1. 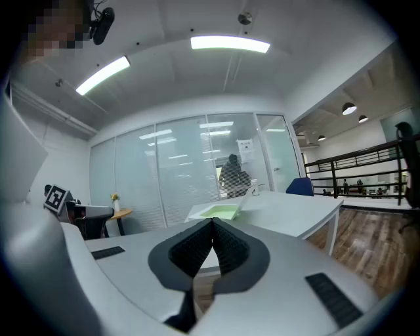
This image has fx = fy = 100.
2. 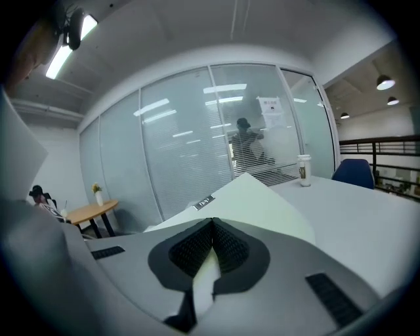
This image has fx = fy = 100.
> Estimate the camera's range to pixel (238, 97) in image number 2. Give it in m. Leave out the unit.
1.05
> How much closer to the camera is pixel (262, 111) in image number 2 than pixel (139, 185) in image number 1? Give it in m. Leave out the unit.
0.55
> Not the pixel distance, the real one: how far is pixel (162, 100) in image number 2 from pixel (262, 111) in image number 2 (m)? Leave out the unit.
1.27
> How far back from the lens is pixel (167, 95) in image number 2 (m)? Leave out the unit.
1.06
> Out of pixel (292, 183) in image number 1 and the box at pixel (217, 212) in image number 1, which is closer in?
box at pixel (217, 212) in image number 1
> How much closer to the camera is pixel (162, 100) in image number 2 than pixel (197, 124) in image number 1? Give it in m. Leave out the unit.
0.75
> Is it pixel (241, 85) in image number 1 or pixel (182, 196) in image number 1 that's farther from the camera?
pixel (241, 85) in image number 1
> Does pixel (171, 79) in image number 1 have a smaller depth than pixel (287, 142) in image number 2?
no
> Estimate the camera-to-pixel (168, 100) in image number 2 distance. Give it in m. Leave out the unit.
1.07
